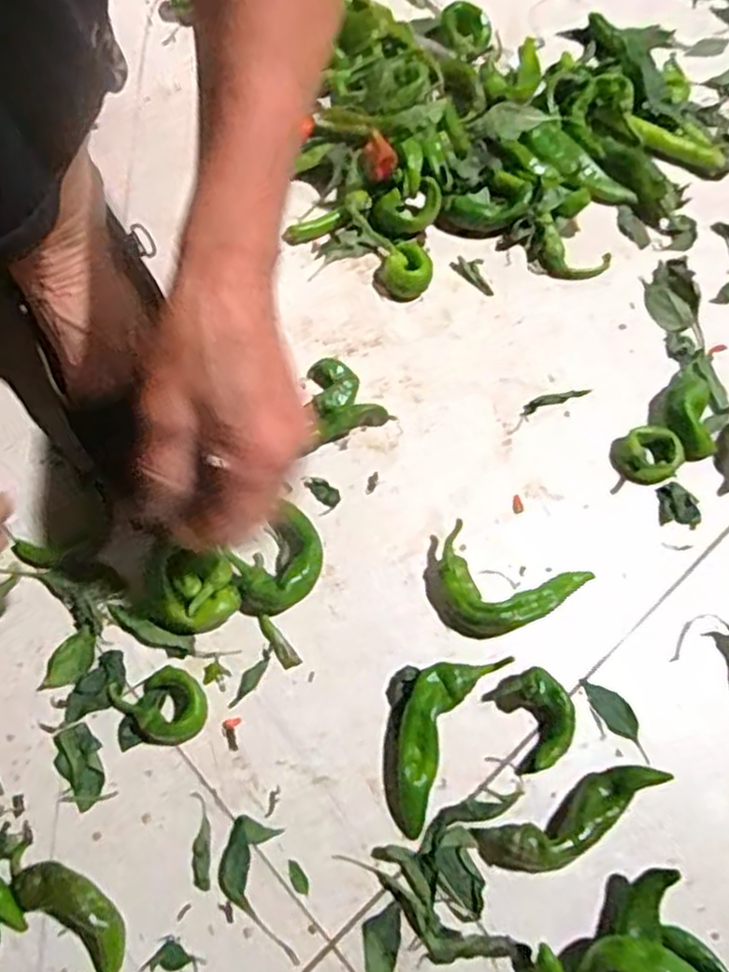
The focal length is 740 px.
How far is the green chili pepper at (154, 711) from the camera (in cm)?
40.4
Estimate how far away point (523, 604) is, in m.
0.411
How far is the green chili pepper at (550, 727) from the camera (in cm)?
40.2
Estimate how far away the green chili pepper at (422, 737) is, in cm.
39.9
